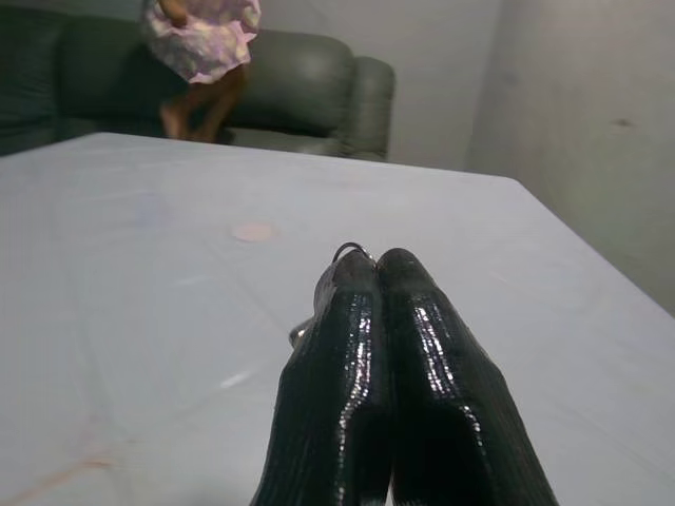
1. Using depth, how far is the spot at (649, 299) from the spot at (656, 166)? Use millimetres.
about 495 mm
2. Seen from the camera, which is farther off, the spot at (649, 299) or the spot at (76, 349)?
the spot at (649, 299)
3. Estimate the real-world distance between the spot at (399, 179) and the spot at (251, 234). Use millimetres.
about 423 mm
